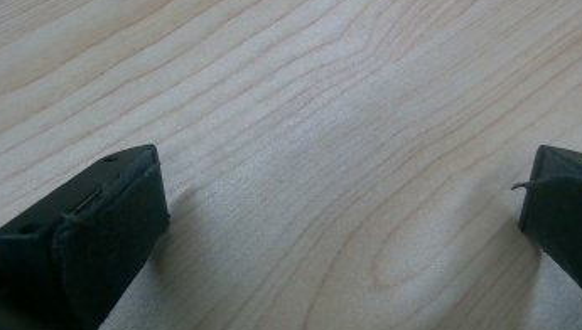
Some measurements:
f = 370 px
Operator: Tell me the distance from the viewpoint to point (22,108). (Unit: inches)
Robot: ~4.5 inches
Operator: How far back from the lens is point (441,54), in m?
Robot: ~0.114 metres
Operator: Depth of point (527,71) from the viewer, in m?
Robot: ~0.111 metres
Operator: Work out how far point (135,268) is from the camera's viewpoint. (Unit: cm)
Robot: ~7.6 centimetres
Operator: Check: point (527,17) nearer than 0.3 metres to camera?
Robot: Yes
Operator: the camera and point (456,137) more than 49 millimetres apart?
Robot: Yes
